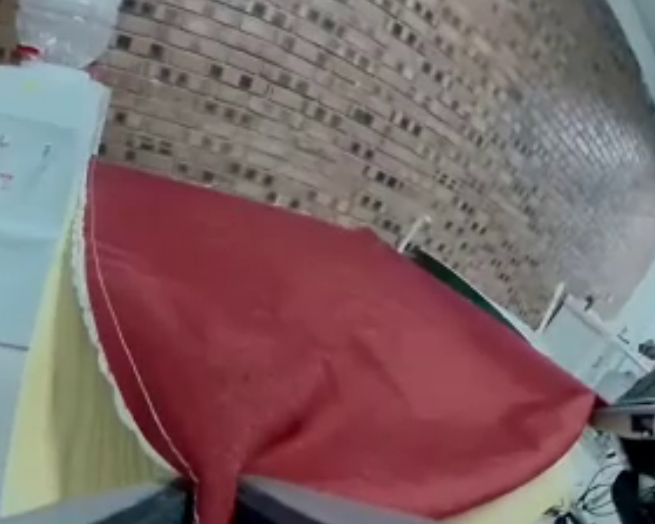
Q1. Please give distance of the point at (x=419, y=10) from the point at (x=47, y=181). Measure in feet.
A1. approximately 4.7 ft

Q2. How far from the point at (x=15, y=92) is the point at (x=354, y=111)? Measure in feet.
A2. approximately 3.8 ft

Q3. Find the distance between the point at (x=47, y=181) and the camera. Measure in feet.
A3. approximately 2.2 ft

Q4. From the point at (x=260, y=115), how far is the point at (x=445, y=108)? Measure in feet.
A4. approximately 2.7 ft

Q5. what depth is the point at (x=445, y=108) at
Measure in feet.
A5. approximately 5.2 ft

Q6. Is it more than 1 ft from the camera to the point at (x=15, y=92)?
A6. yes

